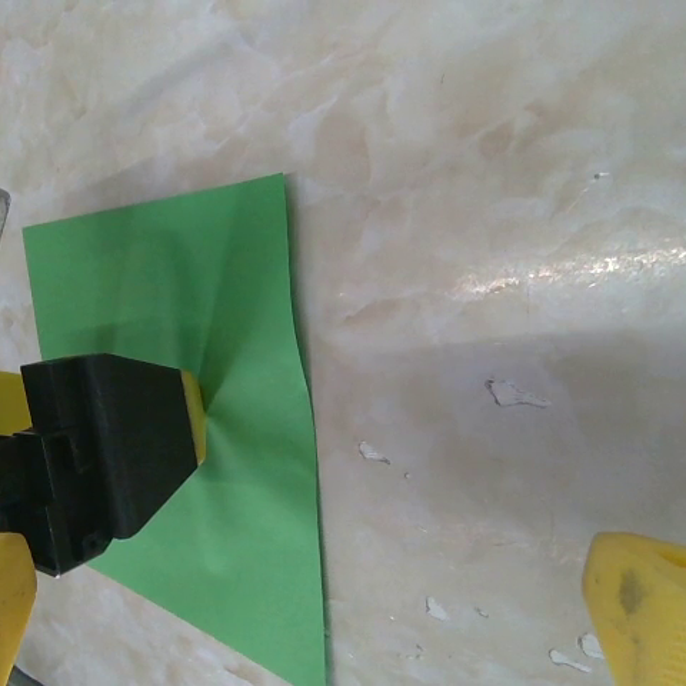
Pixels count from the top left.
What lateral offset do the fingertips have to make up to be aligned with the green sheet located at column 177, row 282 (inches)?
2.1 left

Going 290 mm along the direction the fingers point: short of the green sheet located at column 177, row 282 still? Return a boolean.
False

